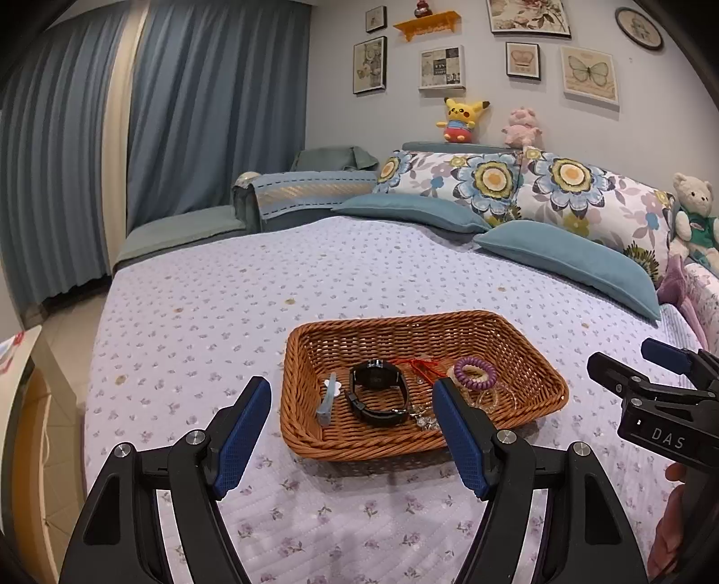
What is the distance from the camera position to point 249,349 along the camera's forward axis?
38.0 centimetres

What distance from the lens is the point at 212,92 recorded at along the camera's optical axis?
1.505 m

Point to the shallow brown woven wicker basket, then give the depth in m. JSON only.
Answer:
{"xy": [530, 360], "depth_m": 0.281}

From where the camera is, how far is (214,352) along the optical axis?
0.362 metres

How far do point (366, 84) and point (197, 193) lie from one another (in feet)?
4.997

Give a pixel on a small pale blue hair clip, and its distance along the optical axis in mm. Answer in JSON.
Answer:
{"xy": [326, 400], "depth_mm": 279}

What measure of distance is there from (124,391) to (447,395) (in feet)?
1.275

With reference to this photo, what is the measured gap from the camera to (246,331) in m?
0.422

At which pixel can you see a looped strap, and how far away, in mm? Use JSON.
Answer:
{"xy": [380, 395], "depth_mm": 293}

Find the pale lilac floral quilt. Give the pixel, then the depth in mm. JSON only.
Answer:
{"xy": [202, 314], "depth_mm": 455}

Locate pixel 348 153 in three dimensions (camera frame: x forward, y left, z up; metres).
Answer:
(1.728, 0.035, 1.070)

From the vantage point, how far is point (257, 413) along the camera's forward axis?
9.6 centimetres

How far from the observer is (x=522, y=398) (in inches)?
10.83

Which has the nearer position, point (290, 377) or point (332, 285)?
point (290, 377)

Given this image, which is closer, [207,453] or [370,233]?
[207,453]

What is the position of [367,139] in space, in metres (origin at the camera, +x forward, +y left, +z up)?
(1.678, -0.093, 1.163)

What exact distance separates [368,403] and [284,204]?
3.383 ft

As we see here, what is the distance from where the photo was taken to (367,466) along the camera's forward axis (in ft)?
0.747

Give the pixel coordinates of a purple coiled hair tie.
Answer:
(475, 374)

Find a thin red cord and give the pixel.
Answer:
(420,366)

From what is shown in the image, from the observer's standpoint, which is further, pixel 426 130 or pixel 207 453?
pixel 426 130

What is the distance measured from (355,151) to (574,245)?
1.565 m

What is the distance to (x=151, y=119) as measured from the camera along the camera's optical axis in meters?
1.236
